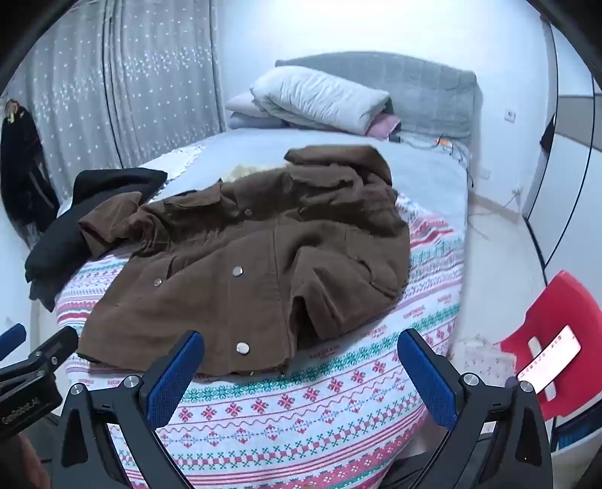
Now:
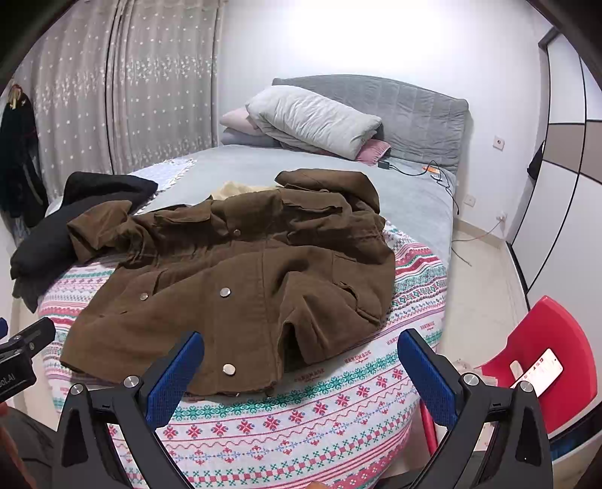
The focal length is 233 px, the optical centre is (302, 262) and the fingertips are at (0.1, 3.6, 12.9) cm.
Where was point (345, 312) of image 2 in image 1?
[360, 286]
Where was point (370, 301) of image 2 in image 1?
[384, 274]
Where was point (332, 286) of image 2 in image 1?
[345, 259]
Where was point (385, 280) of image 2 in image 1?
[400, 253]
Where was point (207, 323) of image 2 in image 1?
[220, 304]
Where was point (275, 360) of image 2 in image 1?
[289, 337]
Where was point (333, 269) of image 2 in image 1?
[346, 243]
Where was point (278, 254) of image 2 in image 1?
[289, 231]
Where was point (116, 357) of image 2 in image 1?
[132, 344]
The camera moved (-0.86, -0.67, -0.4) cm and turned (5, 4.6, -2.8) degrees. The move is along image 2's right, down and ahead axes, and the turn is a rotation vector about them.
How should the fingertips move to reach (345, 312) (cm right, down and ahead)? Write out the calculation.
Same point in image 1: (360, 286)
Lens distortion: small
Without the rotation = (360, 286) rotated by (-5, -4.6, 2.8) degrees = (339, 309)
Parallax in x = 339 - 345 = -6 px, too small to triangulate
Estimated depth ≈ 29.0 cm
Right of the camera ≈ 5.5 cm
Down from the camera ≈ 6.5 cm
From the fingertips = (right, down, depth) - fingertips = (5.5, 6.5, 29.0) - (0.1, 3.6, 12.9) = (5.4, 2.9, 16.1) cm
If I closed now, would that point be between the fingertips? no
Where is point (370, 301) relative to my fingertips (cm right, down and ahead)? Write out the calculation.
Same point in image 1: (384, 274)
Lens distortion: small
Without the rotation = (384, 274) rotated by (-5, -4.6, 2.8) degrees = (363, 297)
Parallax in x = 363 - 370 = -7 px, too small to triangulate
Estimated depth ≈ 32.3 cm
Right of the camera ≈ 9.7 cm
Down from the camera ≈ 5.7 cm
From the fingertips = (right, down, depth) - fingertips = (9.7, 5.7, 32.3) - (0.1, 3.6, 12.9) = (9.6, 2.1, 19.4) cm
If I closed now, would that point be between the fingertips? no
